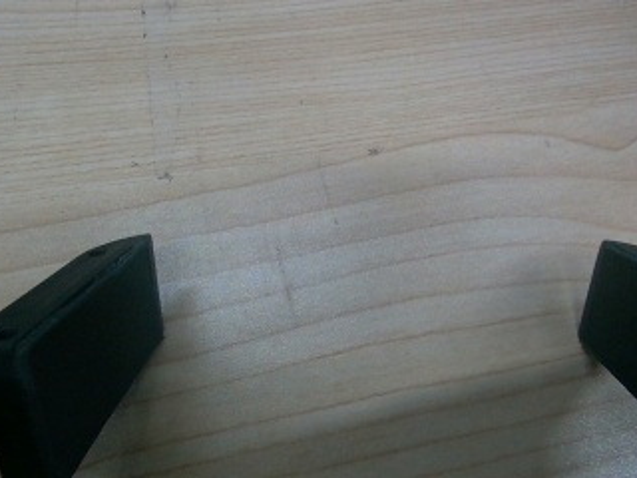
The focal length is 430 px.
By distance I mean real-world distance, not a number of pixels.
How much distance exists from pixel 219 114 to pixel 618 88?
117 millimetres

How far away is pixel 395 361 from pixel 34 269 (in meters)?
0.089

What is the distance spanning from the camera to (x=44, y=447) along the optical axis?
0.058 meters

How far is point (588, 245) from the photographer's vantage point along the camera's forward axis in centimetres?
10.4

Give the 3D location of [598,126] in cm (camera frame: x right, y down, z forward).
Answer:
(7.9, -3.2, 11.9)

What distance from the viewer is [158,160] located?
11.9 centimetres

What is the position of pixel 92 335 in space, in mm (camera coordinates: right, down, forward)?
(-34, 15, 66)

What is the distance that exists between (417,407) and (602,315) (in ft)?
0.133

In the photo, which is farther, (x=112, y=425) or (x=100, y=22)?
(x=100, y=22)

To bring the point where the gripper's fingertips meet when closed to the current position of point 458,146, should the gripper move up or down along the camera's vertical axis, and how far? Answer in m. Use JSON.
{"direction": "up", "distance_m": 0.033}

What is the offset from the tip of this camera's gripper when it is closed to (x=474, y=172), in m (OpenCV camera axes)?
(0.029, -0.025, 0.001)

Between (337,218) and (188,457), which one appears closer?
(188,457)

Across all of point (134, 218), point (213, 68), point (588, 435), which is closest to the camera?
point (588, 435)

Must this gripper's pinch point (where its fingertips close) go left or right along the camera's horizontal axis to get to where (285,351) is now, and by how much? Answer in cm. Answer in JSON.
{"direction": "left", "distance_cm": 2.0}

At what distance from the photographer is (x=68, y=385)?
0.062 meters

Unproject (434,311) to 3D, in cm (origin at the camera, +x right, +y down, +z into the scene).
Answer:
(2.7, 1.7, 9.9)

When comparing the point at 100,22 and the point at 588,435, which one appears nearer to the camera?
the point at 588,435

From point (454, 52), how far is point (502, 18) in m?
0.023

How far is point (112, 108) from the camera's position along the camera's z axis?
0.416 feet

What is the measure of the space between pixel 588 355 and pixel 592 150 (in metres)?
0.057

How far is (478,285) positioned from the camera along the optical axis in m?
0.101

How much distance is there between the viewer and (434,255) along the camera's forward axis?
0.344 ft

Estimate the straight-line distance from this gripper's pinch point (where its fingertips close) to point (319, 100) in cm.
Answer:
5.1

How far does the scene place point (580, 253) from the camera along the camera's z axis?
0.104m

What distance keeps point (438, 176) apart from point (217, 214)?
2.31 inches

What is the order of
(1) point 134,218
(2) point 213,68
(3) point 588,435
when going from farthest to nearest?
(2) point 213,68 > (1) point 134,218 > (3) point 588,435

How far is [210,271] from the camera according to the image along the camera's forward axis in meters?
0.105
